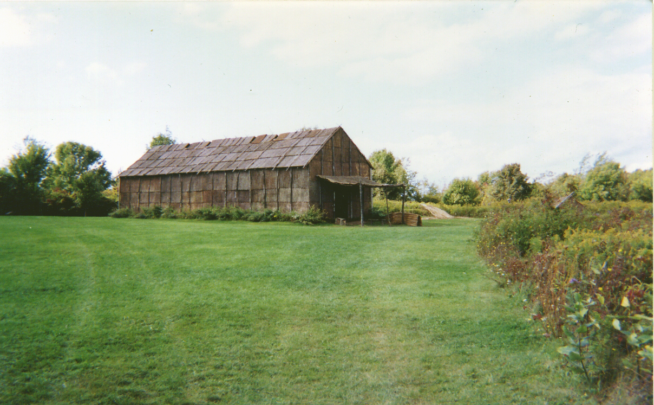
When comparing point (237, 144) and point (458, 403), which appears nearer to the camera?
point (458, 403)

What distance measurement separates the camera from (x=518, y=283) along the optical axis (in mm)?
7320

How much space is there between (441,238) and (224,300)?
9.68 metres

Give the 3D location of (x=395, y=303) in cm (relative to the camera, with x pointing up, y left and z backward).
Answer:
(-176, -119, -695)

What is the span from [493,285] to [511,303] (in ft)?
3.76

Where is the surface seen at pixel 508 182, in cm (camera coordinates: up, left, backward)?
(111, -1039, -2280)

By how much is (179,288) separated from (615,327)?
6842 mm

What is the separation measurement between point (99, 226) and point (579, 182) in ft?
65.2

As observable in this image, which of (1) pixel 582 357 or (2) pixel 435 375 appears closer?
(1) pixel 582 357

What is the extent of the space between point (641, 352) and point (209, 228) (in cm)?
1728

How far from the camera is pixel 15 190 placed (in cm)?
1742

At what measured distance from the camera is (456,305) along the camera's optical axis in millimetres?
6805

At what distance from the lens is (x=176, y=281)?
812cm

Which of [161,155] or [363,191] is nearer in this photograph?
[363,191]

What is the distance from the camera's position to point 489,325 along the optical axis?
589 cm

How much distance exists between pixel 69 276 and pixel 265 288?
13.2ft

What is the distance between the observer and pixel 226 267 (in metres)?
9.43

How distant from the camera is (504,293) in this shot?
736cm

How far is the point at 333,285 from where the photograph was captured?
26.2 ft

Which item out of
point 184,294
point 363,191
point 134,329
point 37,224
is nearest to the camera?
point 134,329

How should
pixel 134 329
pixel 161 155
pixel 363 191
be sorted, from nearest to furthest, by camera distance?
pixel 134 329, pixel 363 191, pixel 161 155

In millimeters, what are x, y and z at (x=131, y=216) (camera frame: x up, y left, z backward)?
(-1156, 16024, -32719)

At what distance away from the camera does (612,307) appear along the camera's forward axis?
4.04 metres
